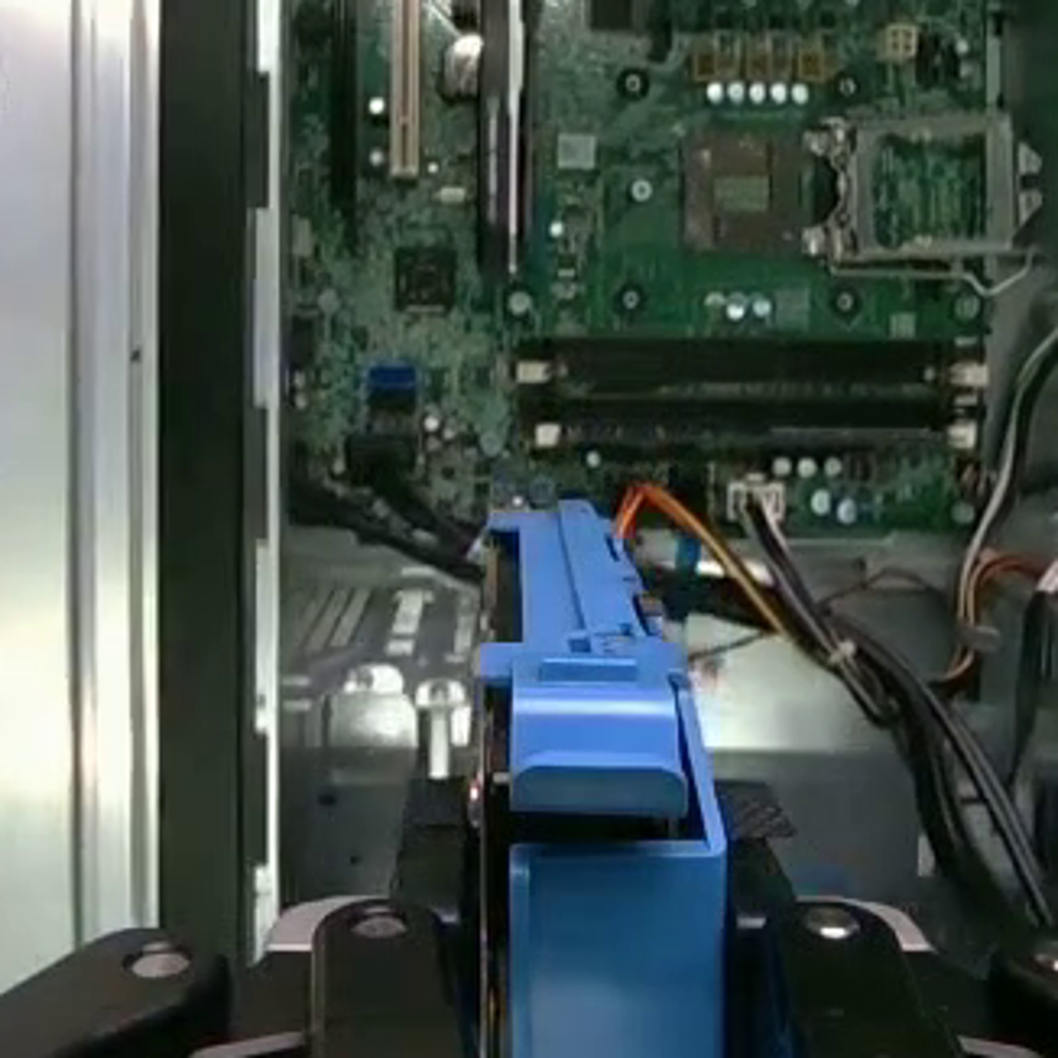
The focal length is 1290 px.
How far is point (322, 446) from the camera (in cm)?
44.5
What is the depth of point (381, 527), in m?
0.396
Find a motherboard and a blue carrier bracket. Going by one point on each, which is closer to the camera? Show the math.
Motherboard: pixel (653, 170), depth ≈ 44.8 cm
Blue carrier bracket: pixel (618, 858), depth ≈ 12.5 cm
Compare the depths: 12.5 < 44.8
Closer to the camera: blue carrier bracket
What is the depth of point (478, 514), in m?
0.448
